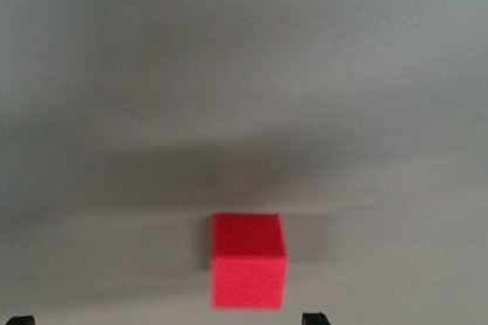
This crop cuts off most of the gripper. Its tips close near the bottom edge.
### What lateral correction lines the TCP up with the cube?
right: 1.3 inches

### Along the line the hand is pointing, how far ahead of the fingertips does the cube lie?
1.9 inches

